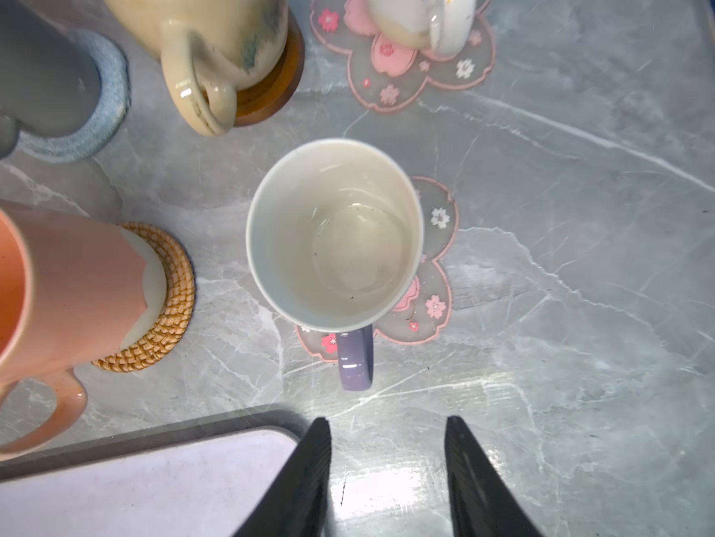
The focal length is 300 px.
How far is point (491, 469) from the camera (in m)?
0.07
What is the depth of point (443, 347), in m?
0.23
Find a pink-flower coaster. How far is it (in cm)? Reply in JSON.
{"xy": [400, 88], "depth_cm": 24.2}
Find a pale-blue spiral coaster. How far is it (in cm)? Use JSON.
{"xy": [112, 92], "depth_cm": 24.6}
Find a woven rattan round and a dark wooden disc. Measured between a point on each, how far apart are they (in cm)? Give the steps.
Woven rattan round: pixel (174, 298), depth ≈ 23.1 cm
Dark wooden disc: pixel (288, 70), depth ≈ 23.6 cm
Offset across the image ≈ 18.7 cm
Depth offset = 23.6 − 23.1 = 0.5 cm
Distance = √(offset across the image² + depth offset²) = √(18.7² + 0.5²) = 18.7 cm
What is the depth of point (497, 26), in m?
0.24
